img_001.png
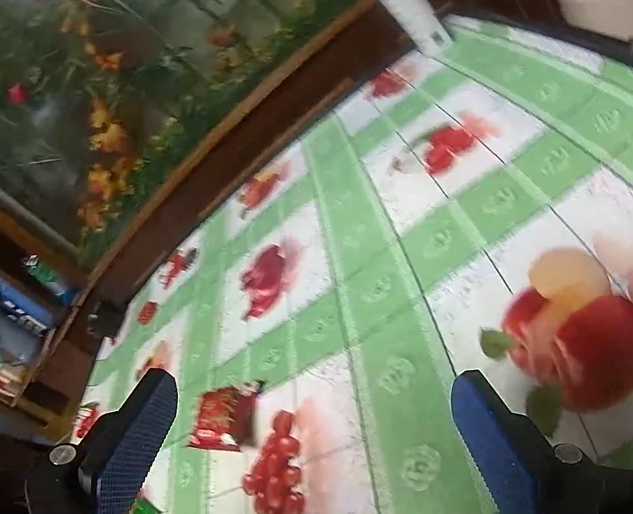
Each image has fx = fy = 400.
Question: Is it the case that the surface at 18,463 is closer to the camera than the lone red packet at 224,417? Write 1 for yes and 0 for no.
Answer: 0

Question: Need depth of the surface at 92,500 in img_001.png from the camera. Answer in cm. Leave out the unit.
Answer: 5.9

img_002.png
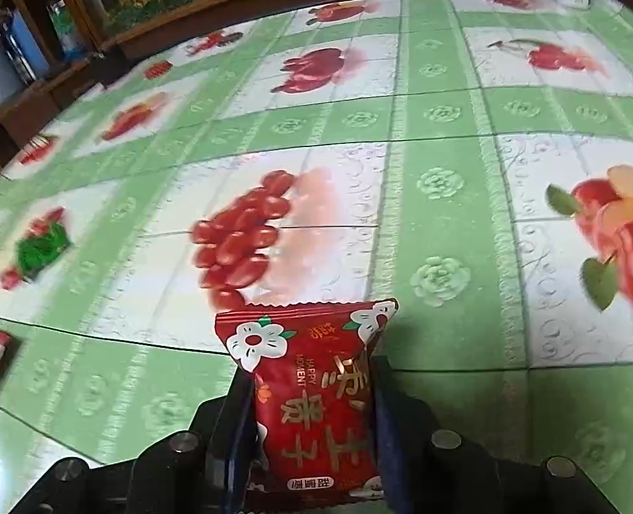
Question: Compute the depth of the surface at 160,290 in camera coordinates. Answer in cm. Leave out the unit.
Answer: 18.3

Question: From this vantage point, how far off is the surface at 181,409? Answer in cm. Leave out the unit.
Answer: 13.8

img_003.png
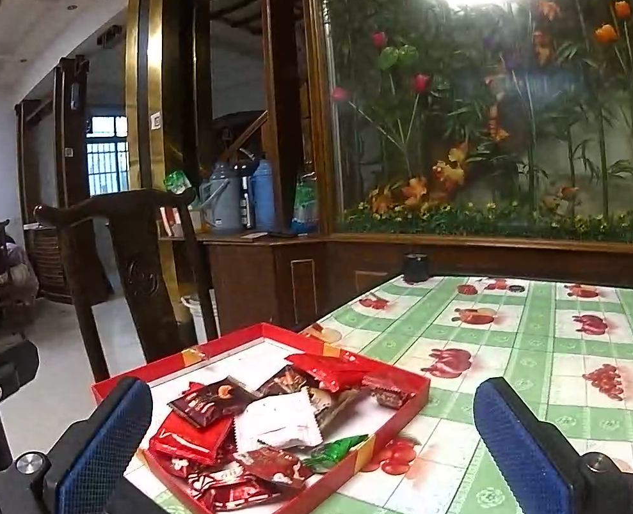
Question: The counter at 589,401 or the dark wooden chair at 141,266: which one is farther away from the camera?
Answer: dark wooden chair

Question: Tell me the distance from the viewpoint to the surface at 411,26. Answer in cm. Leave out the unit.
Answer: 143.4

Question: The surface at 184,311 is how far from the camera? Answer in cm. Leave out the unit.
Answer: 225.6

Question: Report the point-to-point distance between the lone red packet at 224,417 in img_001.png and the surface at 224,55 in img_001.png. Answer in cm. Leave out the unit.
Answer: 113.1

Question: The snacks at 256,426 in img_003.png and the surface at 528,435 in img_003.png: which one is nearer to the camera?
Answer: surface at 528,435 in img_003.png

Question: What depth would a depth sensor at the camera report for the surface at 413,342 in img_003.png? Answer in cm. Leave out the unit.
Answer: 54.5

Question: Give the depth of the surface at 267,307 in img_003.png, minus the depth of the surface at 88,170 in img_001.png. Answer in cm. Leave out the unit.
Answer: 62.1

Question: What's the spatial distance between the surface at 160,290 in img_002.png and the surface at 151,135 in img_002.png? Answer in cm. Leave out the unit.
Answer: 19.9

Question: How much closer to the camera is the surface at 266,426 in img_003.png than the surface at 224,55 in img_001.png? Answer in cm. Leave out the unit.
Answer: 77.2

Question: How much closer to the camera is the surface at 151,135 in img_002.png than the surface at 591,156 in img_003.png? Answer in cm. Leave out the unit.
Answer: 89.5

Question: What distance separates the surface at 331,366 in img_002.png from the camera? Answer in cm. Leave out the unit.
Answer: 10.0

